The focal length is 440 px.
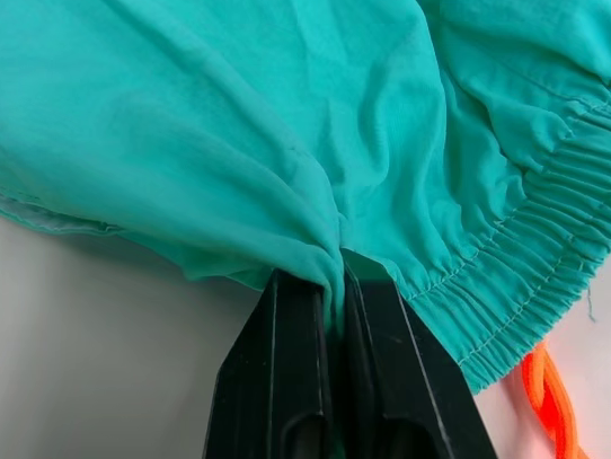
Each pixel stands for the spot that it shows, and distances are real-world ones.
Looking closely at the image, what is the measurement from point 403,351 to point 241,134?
5.7 cm

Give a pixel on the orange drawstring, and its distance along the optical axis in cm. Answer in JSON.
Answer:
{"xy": [552, 403], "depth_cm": 10.6}

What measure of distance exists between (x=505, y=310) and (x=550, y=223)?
0.073ft

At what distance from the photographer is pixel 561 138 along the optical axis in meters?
0.104

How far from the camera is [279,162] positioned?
92 mm

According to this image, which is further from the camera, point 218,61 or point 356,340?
point 218,61

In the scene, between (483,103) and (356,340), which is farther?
(483,103)

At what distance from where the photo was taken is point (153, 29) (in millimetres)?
103

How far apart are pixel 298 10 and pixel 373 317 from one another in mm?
86

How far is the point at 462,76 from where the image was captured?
115mm

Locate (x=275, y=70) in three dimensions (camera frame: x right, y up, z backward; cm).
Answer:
(-0.8, 4.1, -11.4)

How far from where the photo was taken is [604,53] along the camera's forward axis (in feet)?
0.343

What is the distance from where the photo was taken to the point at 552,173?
103 mm

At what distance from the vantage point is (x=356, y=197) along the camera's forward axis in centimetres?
10.4

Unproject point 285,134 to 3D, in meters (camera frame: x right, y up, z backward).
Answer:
(-0.004, 0.021, -0.098)

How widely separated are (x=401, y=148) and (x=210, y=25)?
0.191 feet

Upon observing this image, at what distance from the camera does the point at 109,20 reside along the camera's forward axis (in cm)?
10.4
